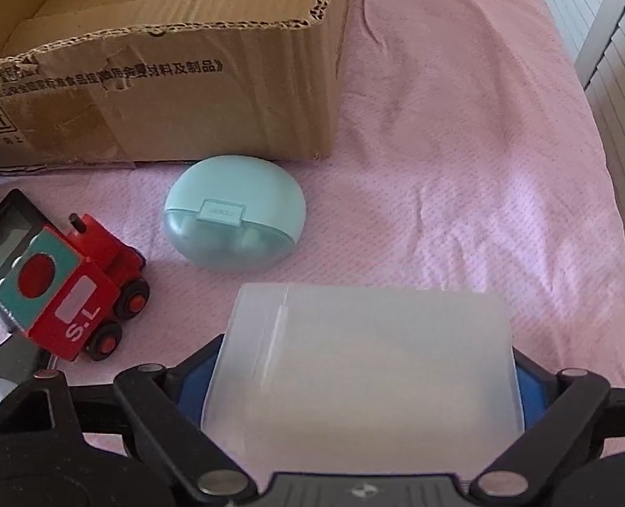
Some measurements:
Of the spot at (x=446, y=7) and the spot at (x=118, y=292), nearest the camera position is the spot at (x=118, y=292).
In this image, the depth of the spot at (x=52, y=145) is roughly 0.208m.
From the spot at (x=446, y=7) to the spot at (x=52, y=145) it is 0.246m.
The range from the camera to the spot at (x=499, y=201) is 0.201m.
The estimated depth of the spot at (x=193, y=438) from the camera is 0.071m.
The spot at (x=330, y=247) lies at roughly 0.197m from the camera.
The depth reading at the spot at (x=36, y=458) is 0.059m.
